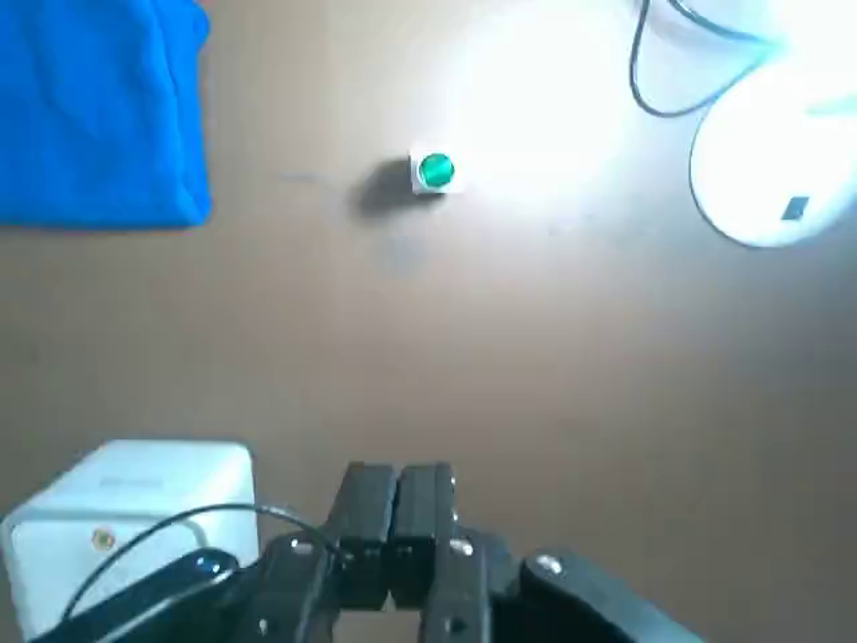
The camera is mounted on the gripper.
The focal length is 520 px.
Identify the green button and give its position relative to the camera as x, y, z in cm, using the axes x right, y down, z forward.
[0.2, -10.3, 33.4]
